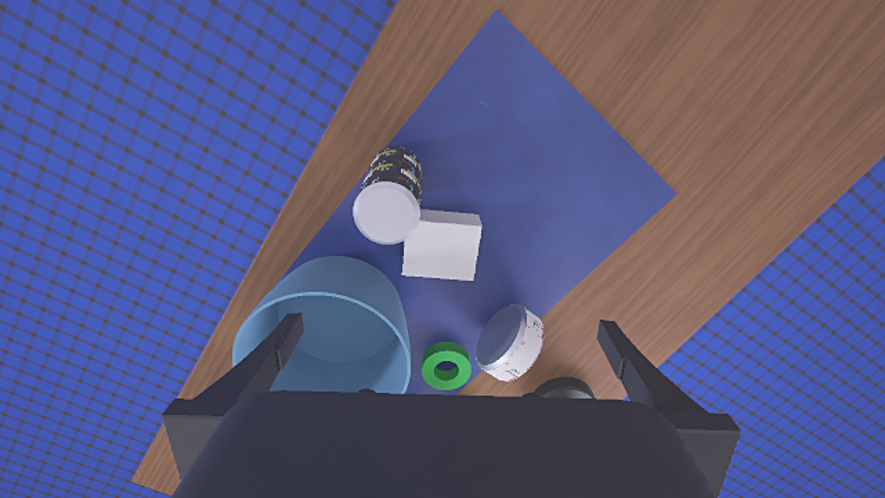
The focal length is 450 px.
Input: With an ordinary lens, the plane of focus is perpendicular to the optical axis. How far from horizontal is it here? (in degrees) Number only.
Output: 25
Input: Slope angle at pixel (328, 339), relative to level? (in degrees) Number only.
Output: 0
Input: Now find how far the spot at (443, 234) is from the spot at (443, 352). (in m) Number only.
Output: 0.166
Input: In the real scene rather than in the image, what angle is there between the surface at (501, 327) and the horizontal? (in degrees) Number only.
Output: 90
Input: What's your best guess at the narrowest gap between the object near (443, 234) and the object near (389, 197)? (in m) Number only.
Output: 0.016
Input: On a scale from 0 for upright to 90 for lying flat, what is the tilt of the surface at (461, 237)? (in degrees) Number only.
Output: 90
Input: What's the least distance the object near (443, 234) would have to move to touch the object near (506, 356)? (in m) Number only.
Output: 0.064
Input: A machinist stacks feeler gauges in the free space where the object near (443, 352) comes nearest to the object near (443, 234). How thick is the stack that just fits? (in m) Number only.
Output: 0.109
